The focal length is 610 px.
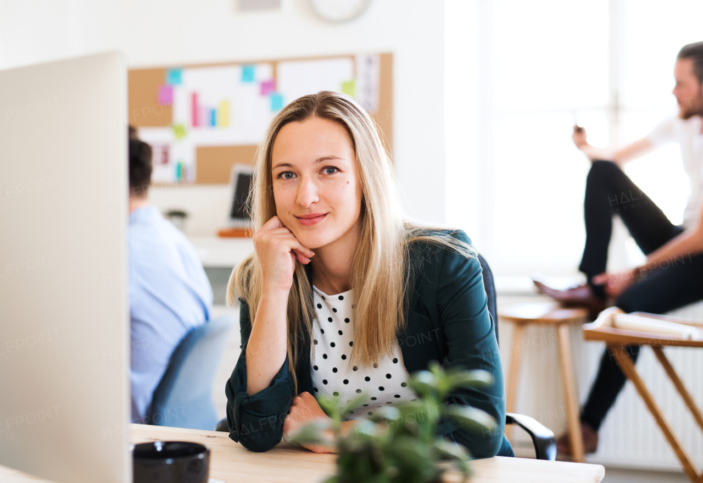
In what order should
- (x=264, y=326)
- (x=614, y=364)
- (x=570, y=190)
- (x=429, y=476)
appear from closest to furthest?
(x=429, y=476) → (x=264, y=326) → (x=614, y=364) → (x=570, y=190)

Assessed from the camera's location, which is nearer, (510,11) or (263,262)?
(263,262)

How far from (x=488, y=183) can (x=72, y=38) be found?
236 cm

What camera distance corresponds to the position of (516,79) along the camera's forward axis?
3.11 m

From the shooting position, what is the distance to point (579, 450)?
239 centimetres

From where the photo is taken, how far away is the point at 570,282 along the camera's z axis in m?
2.87

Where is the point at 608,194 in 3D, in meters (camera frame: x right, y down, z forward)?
(1.02, -0.19, 2.44)

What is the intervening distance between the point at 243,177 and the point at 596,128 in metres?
1.76

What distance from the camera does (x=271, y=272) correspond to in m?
1.11

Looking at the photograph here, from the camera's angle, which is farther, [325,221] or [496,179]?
[496,179]

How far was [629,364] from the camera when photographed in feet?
6.48

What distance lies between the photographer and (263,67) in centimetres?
308

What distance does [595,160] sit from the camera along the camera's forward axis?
252 centimetres

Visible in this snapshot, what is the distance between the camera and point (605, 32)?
297 centimetres

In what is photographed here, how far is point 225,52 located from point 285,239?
226 cm

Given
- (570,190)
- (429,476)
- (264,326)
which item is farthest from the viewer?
(570,190)

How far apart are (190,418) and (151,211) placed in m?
0.61

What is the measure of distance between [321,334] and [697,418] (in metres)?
1.70

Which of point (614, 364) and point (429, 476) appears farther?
point (614, 364)

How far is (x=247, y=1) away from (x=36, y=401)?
286 cm

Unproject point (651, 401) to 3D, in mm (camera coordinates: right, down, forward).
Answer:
(974, 520, 1998)

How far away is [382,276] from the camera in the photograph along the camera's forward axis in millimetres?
1142

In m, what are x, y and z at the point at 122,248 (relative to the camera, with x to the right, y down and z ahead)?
(-0.20, 0.01, 0.52)
